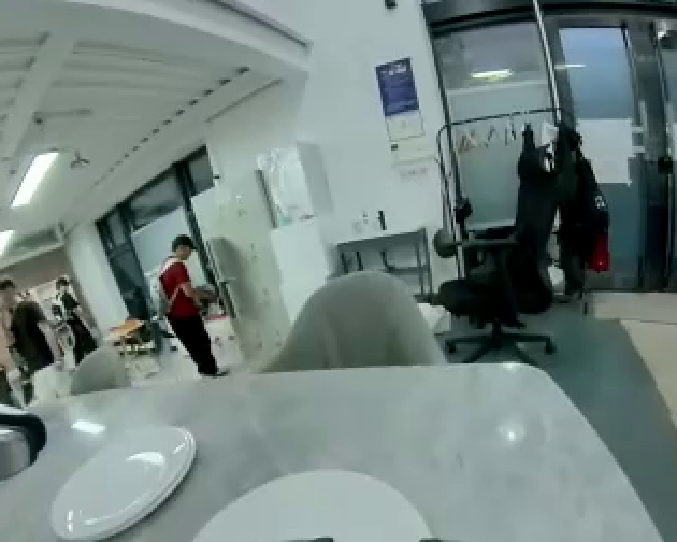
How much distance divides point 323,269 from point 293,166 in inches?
36.00

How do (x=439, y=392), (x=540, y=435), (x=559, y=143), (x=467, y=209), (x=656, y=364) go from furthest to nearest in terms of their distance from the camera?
(x=467, y=209) > (x=559, y=143) > (x=656, y=364) > (x=439, y=392) > (x=540, y=435)

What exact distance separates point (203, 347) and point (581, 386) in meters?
3.01

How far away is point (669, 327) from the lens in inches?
60.61

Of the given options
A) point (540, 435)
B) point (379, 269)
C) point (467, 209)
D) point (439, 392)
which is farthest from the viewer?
point (379, 269)

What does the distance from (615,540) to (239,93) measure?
385.0 cm

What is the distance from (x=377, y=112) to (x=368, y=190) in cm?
65.7

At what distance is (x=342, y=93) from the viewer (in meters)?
2.88

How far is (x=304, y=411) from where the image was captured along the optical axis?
298 millimetres

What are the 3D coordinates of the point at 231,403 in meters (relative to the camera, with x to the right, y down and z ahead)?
(-0.131, 0.149, 0.355)

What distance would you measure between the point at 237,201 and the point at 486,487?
3222 mm

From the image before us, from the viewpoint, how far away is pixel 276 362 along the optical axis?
69.6 centimetres

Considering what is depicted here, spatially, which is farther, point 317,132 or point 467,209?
point 317,132

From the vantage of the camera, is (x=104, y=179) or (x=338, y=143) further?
(x=104, y=179)

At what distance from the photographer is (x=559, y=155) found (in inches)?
75.15

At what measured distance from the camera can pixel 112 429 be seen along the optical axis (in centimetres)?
37.0

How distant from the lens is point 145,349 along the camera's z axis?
13.573 ft

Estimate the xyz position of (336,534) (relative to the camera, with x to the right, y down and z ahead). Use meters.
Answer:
(-0.005, 0.144, 0.140)

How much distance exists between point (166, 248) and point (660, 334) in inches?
210.68

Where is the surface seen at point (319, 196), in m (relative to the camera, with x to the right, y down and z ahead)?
(-0.171, -0.653, 2.964)

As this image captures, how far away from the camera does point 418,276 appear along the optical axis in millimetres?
2782

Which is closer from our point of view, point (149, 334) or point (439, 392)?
point (439, 392)

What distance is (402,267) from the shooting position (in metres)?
2.81
